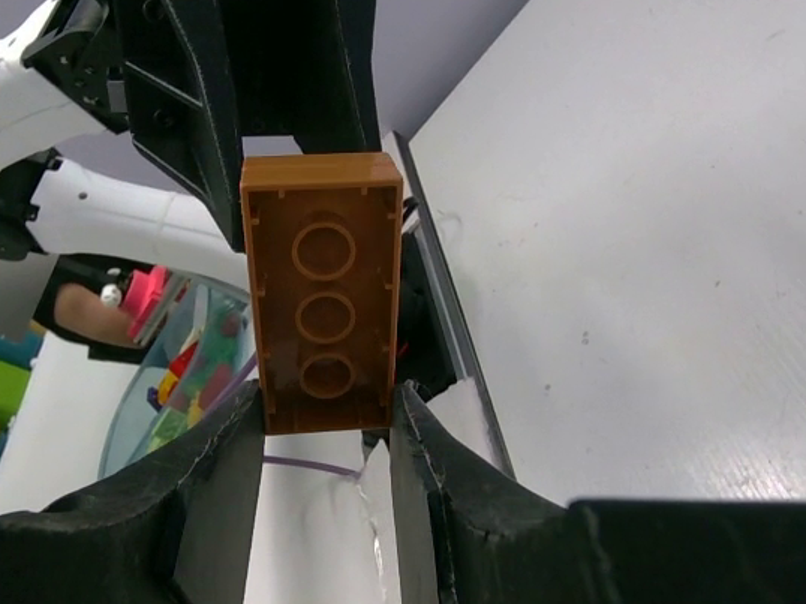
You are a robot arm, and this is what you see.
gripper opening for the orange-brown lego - 31 mm
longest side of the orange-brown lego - 64 mm
